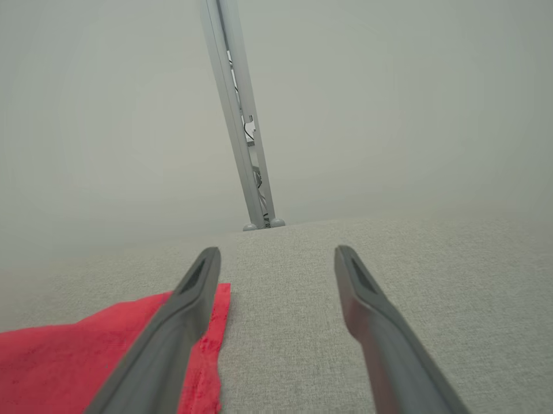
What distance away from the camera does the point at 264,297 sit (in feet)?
0.927

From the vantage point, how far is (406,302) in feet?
0.822

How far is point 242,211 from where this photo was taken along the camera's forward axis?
2.433 ft

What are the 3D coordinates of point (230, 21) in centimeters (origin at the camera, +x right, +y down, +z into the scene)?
(-9.2, -37.1, 59.1)

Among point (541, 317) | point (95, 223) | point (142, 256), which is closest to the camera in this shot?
point (541, 317)

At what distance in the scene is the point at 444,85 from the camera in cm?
62.2

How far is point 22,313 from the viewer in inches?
12.73

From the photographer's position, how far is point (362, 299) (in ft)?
0.266

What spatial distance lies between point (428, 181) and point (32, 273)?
82.7 centimetres

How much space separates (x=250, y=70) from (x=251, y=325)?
547 mm

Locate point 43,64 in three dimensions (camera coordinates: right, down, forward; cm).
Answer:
(-49.7, -30.6, 60.7)

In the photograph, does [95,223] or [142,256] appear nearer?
[142,256]

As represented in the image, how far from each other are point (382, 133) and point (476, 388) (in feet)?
1.899

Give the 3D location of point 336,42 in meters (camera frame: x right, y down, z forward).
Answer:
(0.120, -0.332, 0.599)

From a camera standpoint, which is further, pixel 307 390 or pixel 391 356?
pixel 307 390

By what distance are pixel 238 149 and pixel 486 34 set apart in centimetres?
56.0

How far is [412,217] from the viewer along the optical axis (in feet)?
1.327

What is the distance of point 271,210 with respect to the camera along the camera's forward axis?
750 millimetres

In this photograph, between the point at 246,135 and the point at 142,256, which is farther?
the point at 246,135

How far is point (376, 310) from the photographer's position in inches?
3.05

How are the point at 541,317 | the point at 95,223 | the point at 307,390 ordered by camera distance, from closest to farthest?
the point at 307,390, the point at 541,317, the point at 95,223

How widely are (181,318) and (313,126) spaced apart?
638 mm

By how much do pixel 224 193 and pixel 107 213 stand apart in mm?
319
